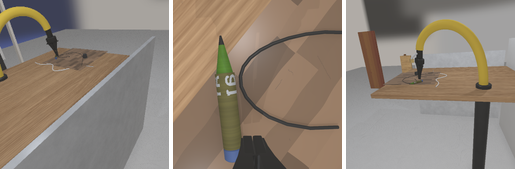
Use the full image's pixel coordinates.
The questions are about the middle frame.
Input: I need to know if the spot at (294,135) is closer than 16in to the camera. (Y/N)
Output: Y
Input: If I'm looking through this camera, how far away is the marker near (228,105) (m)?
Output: Roughly 0.137m.
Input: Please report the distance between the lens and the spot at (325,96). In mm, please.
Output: It's about 178mm away.
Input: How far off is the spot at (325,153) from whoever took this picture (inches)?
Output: Estimated at 7.1in.
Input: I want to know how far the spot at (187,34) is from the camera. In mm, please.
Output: Maybe 144mm.
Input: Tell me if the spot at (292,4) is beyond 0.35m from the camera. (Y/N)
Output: N
